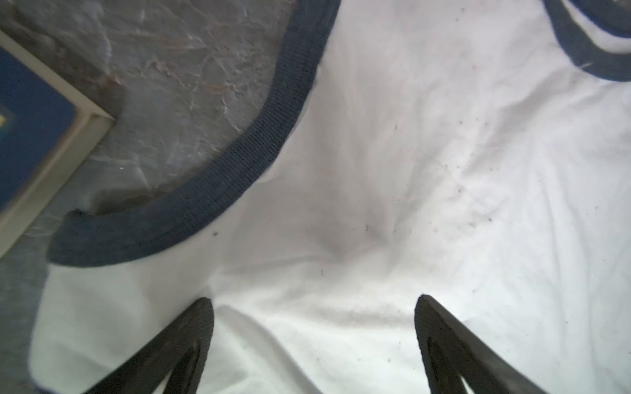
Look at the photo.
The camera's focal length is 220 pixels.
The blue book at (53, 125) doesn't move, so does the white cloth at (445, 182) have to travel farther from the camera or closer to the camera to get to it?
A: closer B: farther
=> A
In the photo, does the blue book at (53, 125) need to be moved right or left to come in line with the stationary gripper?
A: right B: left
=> A
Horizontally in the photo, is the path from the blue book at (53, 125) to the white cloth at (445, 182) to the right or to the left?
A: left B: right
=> B
